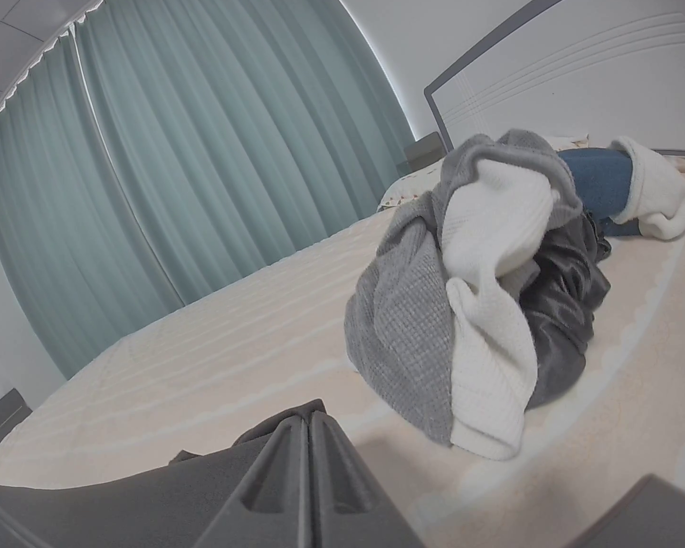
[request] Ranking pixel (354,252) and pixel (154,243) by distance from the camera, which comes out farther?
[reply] Pixel (154,243)
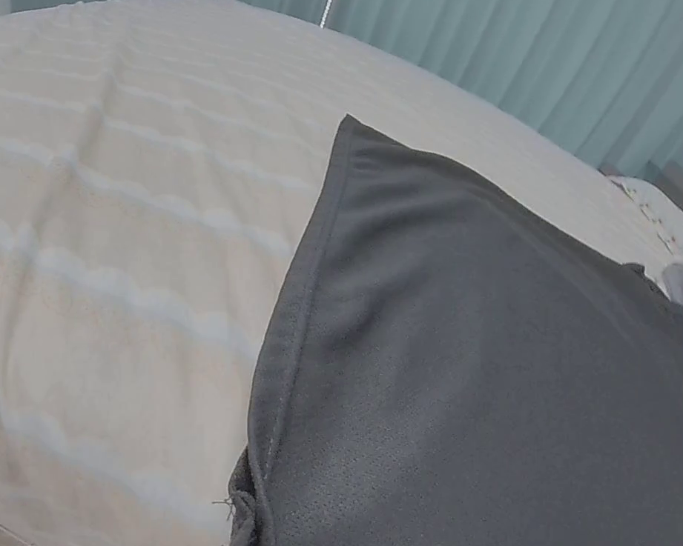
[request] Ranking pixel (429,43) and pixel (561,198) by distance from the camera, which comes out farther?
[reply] Pixel (429,43)
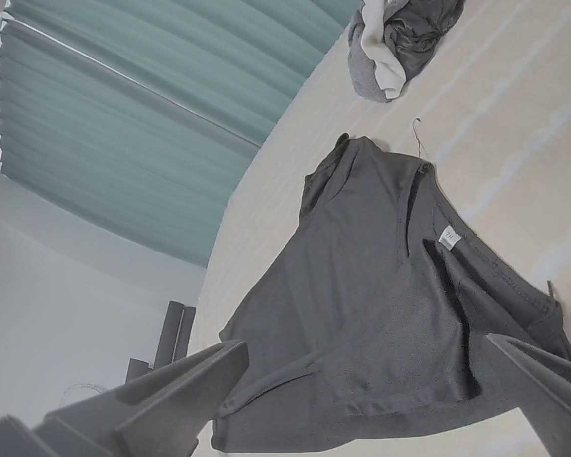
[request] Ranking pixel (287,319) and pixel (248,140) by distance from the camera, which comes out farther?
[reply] Pixel (248,140)
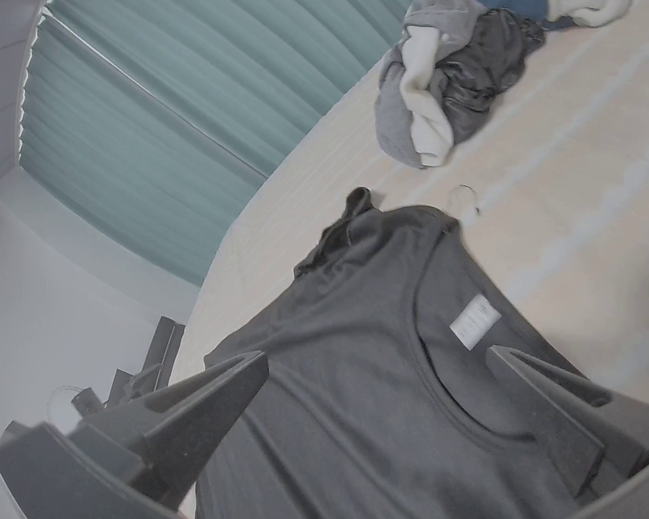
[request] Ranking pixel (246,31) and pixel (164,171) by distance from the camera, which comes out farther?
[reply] Pixel (164,171)
